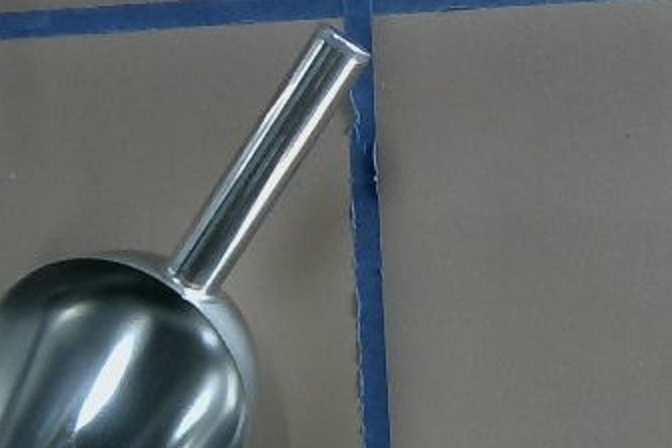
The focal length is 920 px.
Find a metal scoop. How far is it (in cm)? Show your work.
Position in the image: (99, 439)
Edges: (31, 274), (251, 347)
Apparent size = sqrt((251 - 31)**2 + (347 - 274)**2) = 232 px
Real size ~ 7.5 cm
Depth = focal length * real size / apparent size = 920 * 7.5 / 232 = 29.7 cm
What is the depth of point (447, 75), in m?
0.338
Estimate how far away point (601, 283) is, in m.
0.336
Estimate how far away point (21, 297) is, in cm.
30.5
